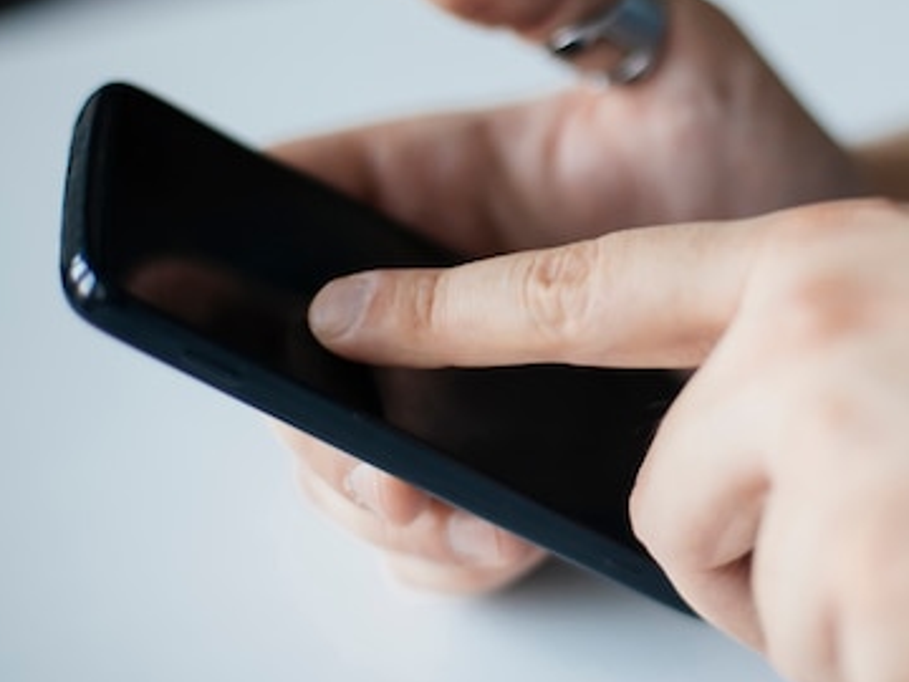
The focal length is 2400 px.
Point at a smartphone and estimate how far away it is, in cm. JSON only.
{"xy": [253, 342], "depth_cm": 36.6}
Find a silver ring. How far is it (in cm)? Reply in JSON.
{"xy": [617, 34], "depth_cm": 46.0}
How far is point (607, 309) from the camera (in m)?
0.358
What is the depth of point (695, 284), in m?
0.354
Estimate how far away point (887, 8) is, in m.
0.624
